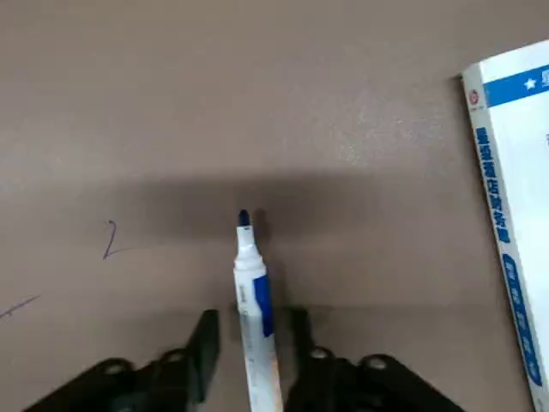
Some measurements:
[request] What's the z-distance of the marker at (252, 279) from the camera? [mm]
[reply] Depth: 141 millimetres.
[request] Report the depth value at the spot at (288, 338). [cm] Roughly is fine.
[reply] Around 16 centimetres.
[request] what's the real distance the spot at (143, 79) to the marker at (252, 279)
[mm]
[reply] I get 106 millimetres.
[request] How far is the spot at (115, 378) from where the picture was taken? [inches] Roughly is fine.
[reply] 4 inches.
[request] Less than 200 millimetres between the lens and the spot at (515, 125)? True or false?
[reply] true
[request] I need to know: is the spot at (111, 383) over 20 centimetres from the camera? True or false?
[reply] false
